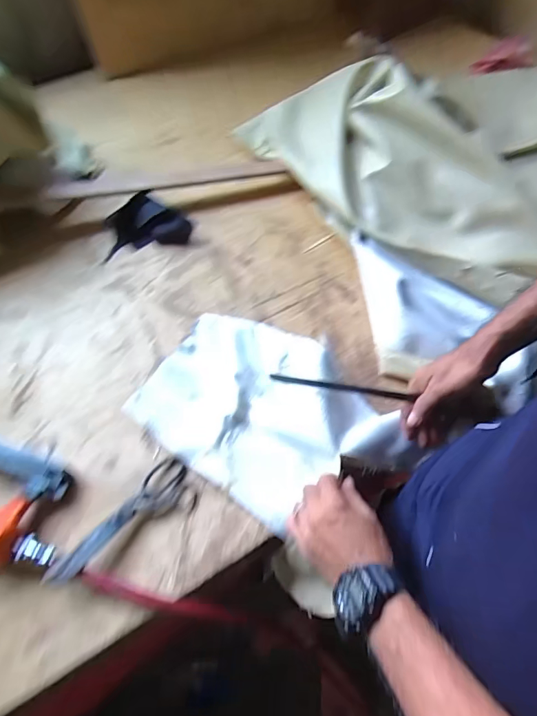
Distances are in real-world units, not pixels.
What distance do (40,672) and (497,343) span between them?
24.64 inches

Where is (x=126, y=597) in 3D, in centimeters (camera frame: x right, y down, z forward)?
(-16.6, 27.9, 46.4)

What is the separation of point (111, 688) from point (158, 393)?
2.978 feet

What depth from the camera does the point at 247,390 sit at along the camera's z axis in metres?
0.580

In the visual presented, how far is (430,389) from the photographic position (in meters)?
0.472

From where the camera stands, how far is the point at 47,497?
1.679 ft

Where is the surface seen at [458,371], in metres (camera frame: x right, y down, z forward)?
(0.218, 0.015, 0.458)

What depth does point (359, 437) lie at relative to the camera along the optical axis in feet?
1.721

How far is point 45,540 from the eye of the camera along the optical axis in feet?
1.603

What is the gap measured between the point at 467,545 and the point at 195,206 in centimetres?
71.8

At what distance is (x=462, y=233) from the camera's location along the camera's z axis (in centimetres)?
62.4

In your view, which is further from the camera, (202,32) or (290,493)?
(202,32)

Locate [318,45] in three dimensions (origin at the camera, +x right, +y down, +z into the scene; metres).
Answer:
(0.160, -1.001, 1.276)

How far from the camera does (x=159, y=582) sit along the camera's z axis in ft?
1.553

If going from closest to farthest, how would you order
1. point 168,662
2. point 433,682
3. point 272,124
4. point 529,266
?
point 433,682
point 529,266
point 272,124
point 168,662

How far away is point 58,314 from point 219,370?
11.93 inches

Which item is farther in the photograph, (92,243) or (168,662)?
(168,662)

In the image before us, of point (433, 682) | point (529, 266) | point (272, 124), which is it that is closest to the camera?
point (433, 682)

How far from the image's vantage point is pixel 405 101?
64.8 cm

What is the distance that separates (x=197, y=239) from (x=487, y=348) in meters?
0.520

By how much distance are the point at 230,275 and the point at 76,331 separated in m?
0.271

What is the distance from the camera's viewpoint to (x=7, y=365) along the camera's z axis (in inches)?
24.29

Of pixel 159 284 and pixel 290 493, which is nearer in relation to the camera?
pixel 290 493
